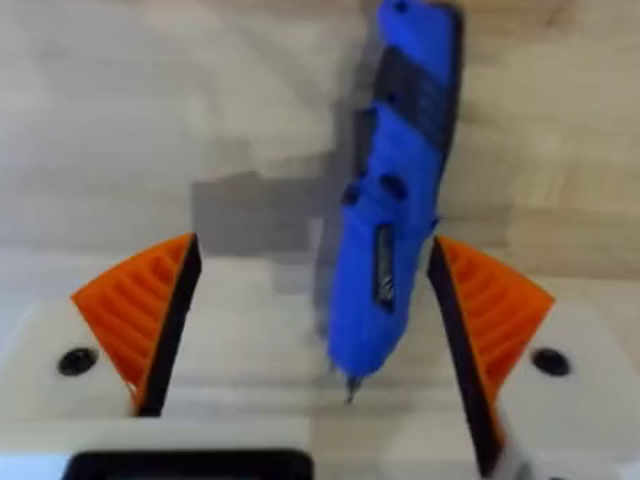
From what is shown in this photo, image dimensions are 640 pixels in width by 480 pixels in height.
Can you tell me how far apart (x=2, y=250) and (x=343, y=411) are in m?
0.241

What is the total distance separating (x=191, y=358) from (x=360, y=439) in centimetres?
13.5

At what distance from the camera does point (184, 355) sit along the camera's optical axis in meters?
0.316

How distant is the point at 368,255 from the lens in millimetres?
262

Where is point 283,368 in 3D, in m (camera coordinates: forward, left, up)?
(0.327, 0.025, -0.086)

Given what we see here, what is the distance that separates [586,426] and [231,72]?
227 mm

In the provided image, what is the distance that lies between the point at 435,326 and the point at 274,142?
0.161m

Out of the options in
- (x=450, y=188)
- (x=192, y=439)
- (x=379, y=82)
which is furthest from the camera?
(x=450, y=188)

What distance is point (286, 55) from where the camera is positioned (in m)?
0.264

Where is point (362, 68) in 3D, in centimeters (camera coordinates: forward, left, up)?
(27.0, -2.3, 9.5)

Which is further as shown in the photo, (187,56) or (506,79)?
(506,79)

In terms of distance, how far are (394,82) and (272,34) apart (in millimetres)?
72

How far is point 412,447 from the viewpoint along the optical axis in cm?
35.8

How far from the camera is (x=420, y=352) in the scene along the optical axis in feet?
1.093

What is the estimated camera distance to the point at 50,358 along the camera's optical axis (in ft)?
0.471

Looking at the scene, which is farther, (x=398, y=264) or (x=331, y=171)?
(x=331, y=171)

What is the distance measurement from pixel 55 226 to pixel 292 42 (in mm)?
173

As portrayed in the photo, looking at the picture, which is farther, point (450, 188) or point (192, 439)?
point (450, 188)

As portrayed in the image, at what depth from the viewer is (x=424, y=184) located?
0.256 meters

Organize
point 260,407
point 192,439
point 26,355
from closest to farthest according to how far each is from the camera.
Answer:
1. point 192,439
2. point 26,355
3. point 260,407

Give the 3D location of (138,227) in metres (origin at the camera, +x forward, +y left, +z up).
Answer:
(0.286, 0.108, 0.008)

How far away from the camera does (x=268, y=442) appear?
0.110m

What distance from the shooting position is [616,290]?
0.333 m
